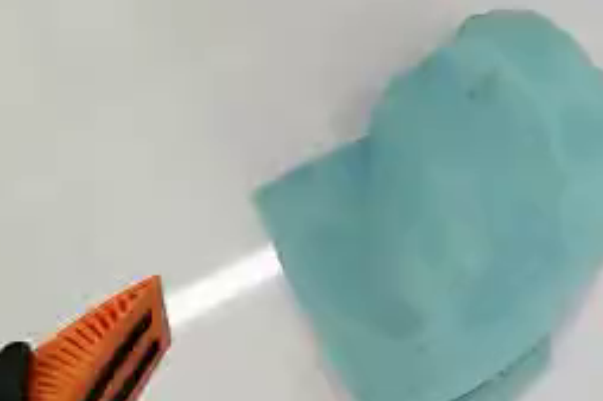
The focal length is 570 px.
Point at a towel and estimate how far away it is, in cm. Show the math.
Location: (473, 207)
Edges: (375, 102), (559, 326)
Apparent span = √((559 - 375)² + (326 - 102)²) = 290 px
True span ≈ 16.2 cm
Distance = focal length · true span / apparent span = 570 · 16.2 / 290 = 31.8 cm
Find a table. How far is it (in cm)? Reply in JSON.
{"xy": [32, 129], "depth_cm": 35.3}
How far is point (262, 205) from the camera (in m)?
0.334
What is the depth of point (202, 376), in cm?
30.7
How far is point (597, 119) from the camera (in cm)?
33.7
